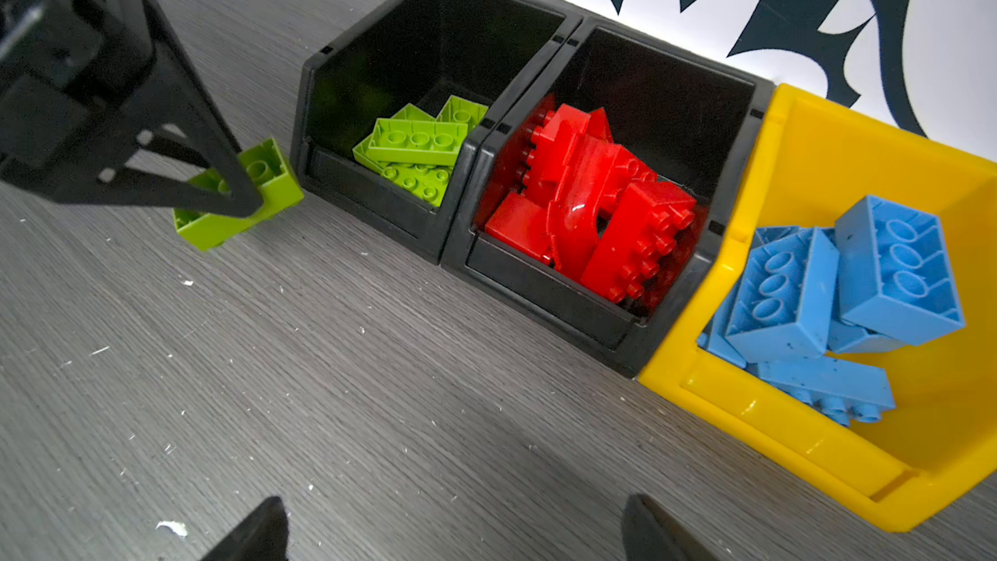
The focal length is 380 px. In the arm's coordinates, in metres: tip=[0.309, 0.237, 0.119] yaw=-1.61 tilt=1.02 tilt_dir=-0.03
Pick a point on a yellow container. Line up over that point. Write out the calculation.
Yellow container: pixel (896, 467)
Where the gripper would land: (470, 529)
Gap right in the picture ≈ 0.175 m
Gap up in the picture ≈ 0.022 m
Picture right, in the arm's axes = (cos(yaw), sin(yaw)) = (cos(-1.61), sin(-1.61)) = (-0.039, -0.999)
Picture up, in the arm's axes = (-sin(yaw), cos(yaw)) = (0.999, -0.039)
Move = gap right · picture right + gap up · picture up = 0.175 · (-0.039, -0.999) + 0.022 · (0.999, -0.039) = (0.015, -0.176) m
Goal = tip + move = (0.309, 0.237) + (0.015, -0.176) = (0.324, 0.061) m
Length of the move = √(0.015² + (-0.176)²) = 0.177 m
Already lined up (within 0.02 m)? 0.177 ≥ 0.02, so no
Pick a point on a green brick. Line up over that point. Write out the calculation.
Green brick: pixel (406, 141)
Where the gripper would land: (470, 529)
Gap right in the picture ≈ -0.044 m
Gap up in the picture ≈ 0.204 m
Picture right, in the arm's axes = (cos(yaw), sin(yaw)) = (cos(-1.61), sin(-1.61)) = (-0.039, -0.999)
Picture up, in the arm's axes = (-sin(yaw), cos(yaw)) = (0.999, -0.039)
Move = gap right · picture right + gap up · picture up = -0.044 · (-0.039, -0.999) + 0.204 · (0.999, -0.039) = (0.206, 0.036) m
Goal = tip + move = (0.309, 0.237) + (0.206, 0.036) = (0.515, 0.273) m
Length of the move = √(0.206² + 0.036²) = 0.209 m
Already lined up (within 0.02 m)? 0.209 ≥ 0.02, so no
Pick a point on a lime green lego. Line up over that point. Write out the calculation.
Lime green lego: pixel (207, 230)
Where the gripper would land: (470, 529)
Gap right in the picture ≈ -0.142 m
Gap up in the picture ≈ 0.127 m
Picture right, in the arm's axes = (cos(yaw), sin(yaw)) = (cos(-1.61), sin(-1.61)) = (-0.039, -0.999)
Picture up, in the arm's axes = (-sin(yaw), cos(yaw)) = (0.999, -0.039)
Move = gap right · picture right + gap up · picture up = -0.142 · (-0.039, -0.999) + 0.127 · (0.999, -0.039) = (0.132, 0.137) m
Goal = tip + move = (0.309, 0.237) + (0.132, 0.137) = (0.441, 0.374) m
Length of the move = √(0.132² + 0.137²) = 0.190 m
Already lined up (within 0.02 m)? 0.190 ≥ 0.02, so no
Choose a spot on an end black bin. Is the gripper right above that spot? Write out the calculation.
End black bin: pixel (687, 106)
Where the gripper would land: (470, 529)
Gap right in the picture ≈ 0.140 m
Gap up in the picture ≈ 0.224 m
Picture right, in the arm's axes = (cos(yaw), sin(yaw)) = (cos(-1.61), sin(-1.61)) = (-0.039, -0.999)
Picture up, in the arm's axes = (-sin(yaw), cos(yaw)) = (0.999, -0.039)
Move = gap right · picture right + gap up · picture up = 0.140 · (-0.039, -0.999) + 0.224 · (0.999, -0.039) = (0.218, -0.149) m
Goal = tip + move = (0.309, 0.237) + (0.218, -0.149) = (0.527, 0.088) m
Length of the move = √(0.218² + (-0.149)²) = 0.264 m
Lined up (within 0.02 m)? 0.264 ≥ 0.02, so no
